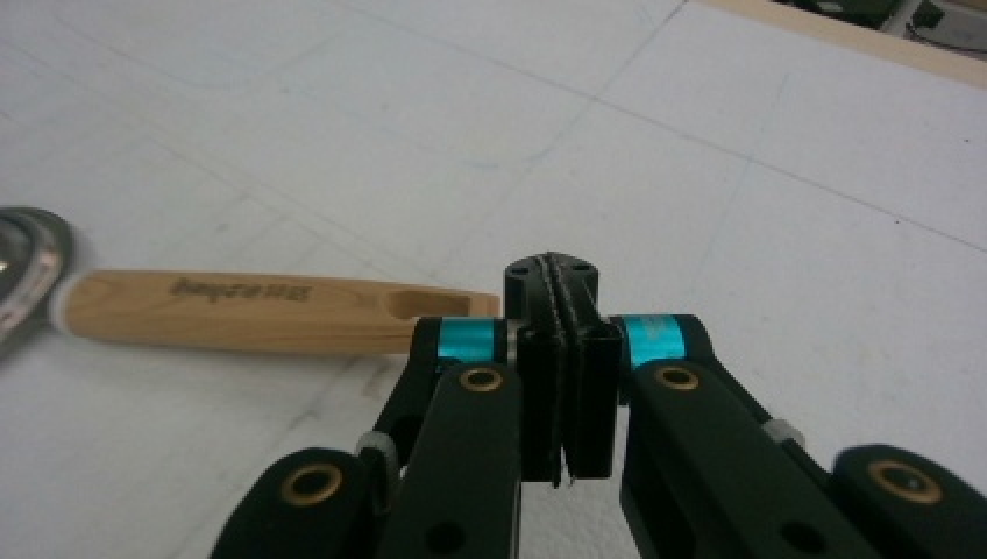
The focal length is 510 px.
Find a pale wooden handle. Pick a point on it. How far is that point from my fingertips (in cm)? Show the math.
Where the fingertips would meet: pixel (533, 308), depth: about 11.2 cm
Pale wooden handle: pixel (194, 308), depth: about 13.3 cm
Forward = object depth - fingertip depth = 13.3 - 11.2 = 2.1 cm
Right of the fingertips: about -8.8 cm
Down from the fingertips: about 0.1 cm
Distance = sqrt(forward^2 + right^2 + down^2) = sqrt(2.1^2 + (-8.8)^2 + 0.1^2) = 9.0 cm
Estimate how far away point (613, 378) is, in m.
0.07
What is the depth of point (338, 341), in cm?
13.0
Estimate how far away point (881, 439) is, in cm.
13.9
